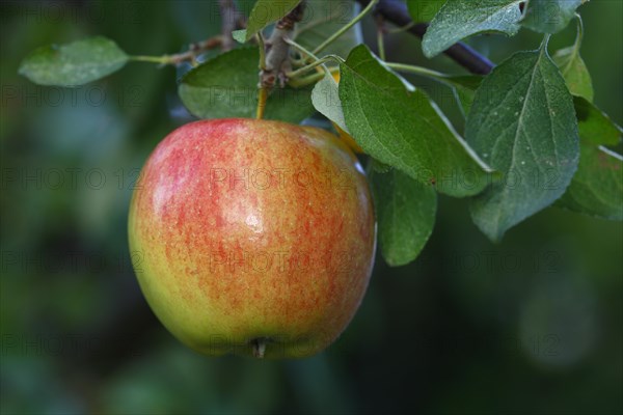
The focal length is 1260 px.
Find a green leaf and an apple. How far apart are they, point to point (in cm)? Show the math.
Green leaf: pixel (521, 139), depth ≈ 38.1 cm
Apple: pixel (253, 237), depth ≈ 39.8 cm
Offset across the image ≈ 8.7 cm
Depth offset = 39.8 - 38.1 = 1.7 cm
Total distance = sqrt(offset across the image^2 + depth offset^2) = sqrt(8.7^2 + 1.7^2) = 8.9 cm
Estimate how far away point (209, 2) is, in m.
0.59
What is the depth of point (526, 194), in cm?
37.2
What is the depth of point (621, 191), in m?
0.44
